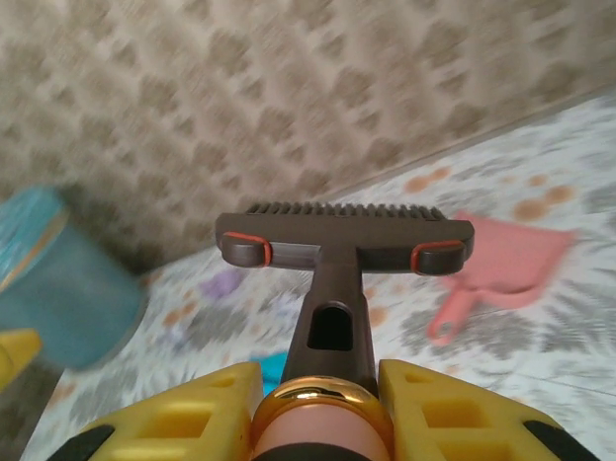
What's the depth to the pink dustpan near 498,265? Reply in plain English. Maybe 46.1 cm.
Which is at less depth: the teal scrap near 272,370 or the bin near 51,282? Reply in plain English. The teal scrap is closer.
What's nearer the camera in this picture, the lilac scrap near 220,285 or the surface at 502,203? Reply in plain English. The surface at 502,203 is nearer the lens.
